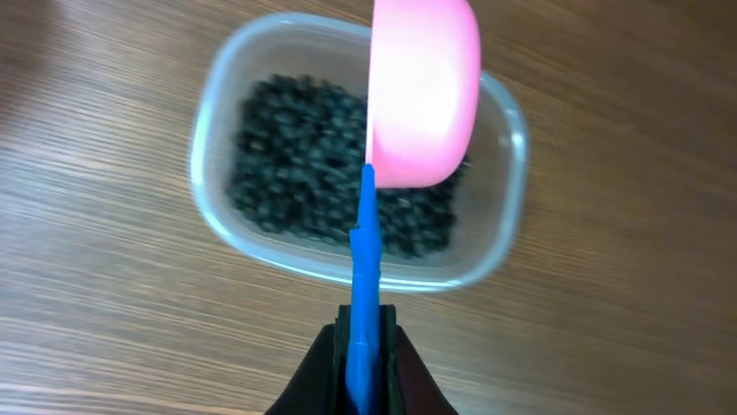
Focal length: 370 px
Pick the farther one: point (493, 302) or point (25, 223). Point (493, 302).
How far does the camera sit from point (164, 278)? ~221 millimeters.
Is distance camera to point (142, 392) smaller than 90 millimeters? No.
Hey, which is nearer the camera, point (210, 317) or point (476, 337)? Point (210, 317).
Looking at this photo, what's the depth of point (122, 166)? ~218 millimeters.
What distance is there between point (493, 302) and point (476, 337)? ~28 millimeters.
